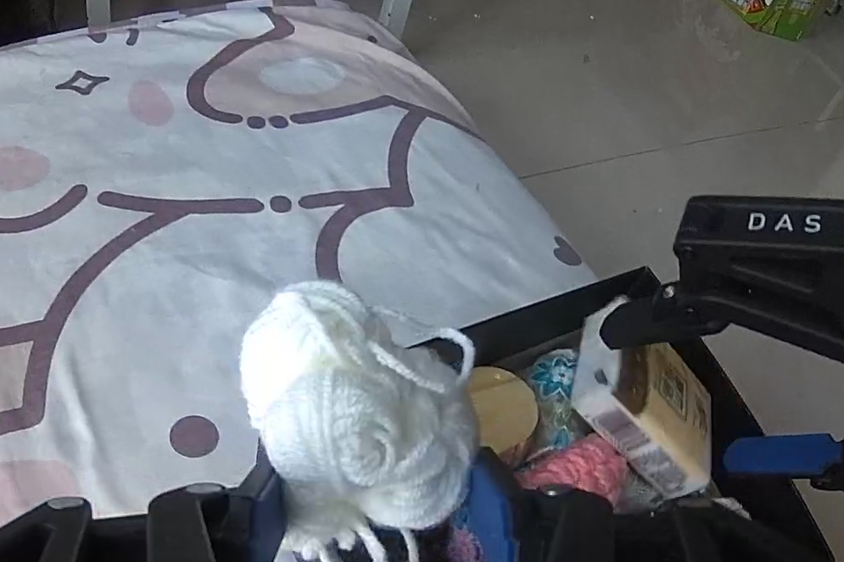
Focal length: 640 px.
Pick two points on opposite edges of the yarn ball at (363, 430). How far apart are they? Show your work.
True size ≈ 4.9 cm
Opposite edges: (259, 436), (478, 424)
Size in the image = √((478 − 259)² + (436 − 424)²) = 219 px
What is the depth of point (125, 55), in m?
0.404
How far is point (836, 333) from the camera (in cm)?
14.7
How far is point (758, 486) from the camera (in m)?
0.250
